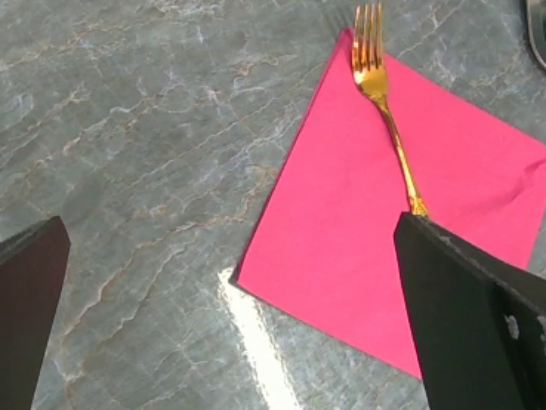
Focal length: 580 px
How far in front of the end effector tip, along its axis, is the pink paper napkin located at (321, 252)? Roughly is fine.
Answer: 11 cm.
